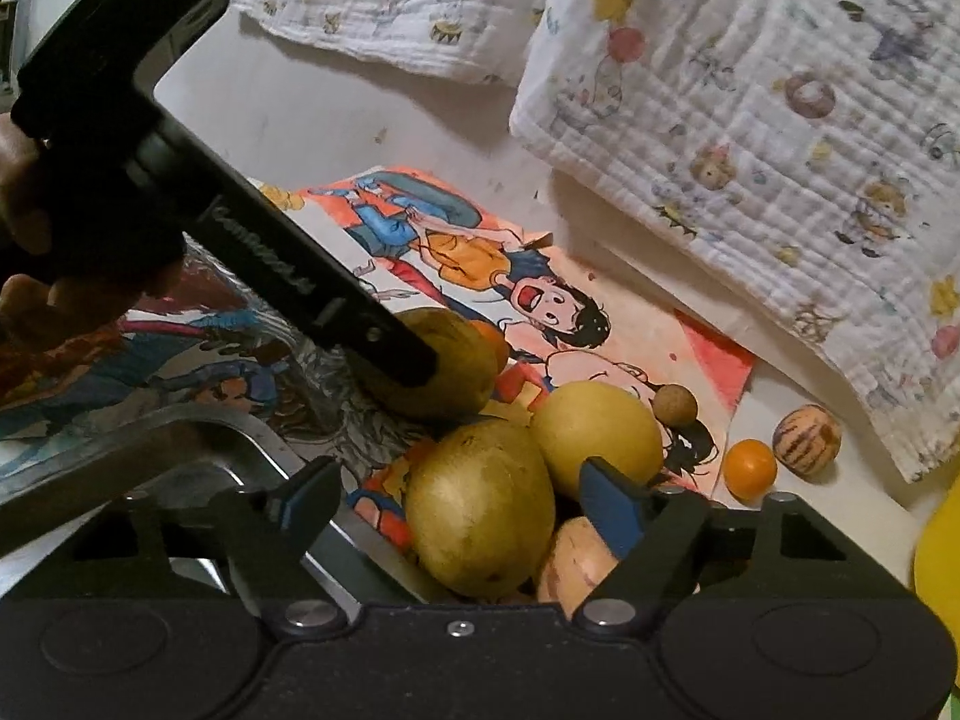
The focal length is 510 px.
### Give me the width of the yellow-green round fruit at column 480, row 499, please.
50 mm.

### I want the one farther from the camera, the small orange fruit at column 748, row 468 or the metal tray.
The small orange fruit.

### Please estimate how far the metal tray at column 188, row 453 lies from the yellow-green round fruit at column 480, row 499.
117 mm.

